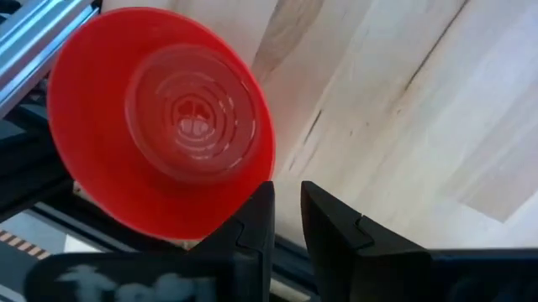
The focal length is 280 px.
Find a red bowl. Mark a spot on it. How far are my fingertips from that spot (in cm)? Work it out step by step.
Where the fingertips would meet: pixel (293, 196), depth ≈ 10.9 cm
Red bowl: pixel (161, 127), depth ≈ 17.7 cm
Ahead = object depth − fingertip depth = 17.7 − 10.9 = 6.8 cm
Right of the fingertips ≈ -7.9 cm
Down from the fingertips ≈ -3.3 cm
Straight-line distance = √(ahead² + right² + down²) = √(6.8² + (-7.9)² + (-3.3)²) = 10.9 cm
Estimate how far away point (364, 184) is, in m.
0.170
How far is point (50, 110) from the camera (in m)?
0.134
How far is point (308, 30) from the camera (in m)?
0.146
